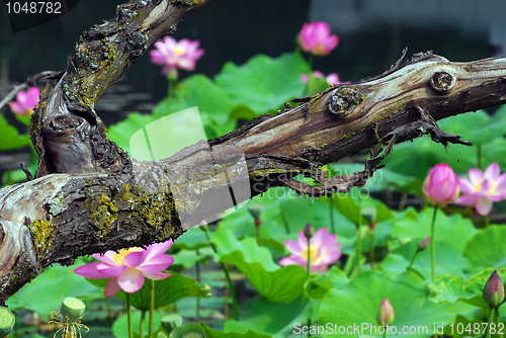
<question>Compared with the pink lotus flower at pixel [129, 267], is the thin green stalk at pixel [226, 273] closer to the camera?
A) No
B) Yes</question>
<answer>A)</answer>
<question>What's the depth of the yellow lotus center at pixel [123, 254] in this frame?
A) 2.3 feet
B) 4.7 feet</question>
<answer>B)</answer>
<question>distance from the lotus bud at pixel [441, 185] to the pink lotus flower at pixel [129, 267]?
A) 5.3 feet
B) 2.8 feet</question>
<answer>B)</answer>
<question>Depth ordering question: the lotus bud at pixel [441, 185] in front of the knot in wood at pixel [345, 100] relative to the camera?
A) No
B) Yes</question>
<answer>A)</answer>
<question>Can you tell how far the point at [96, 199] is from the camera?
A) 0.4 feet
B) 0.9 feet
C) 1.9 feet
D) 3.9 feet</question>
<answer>D)</answer>
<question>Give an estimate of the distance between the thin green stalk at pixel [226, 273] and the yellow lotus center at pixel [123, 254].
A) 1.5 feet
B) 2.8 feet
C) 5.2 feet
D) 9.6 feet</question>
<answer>A)</answer>
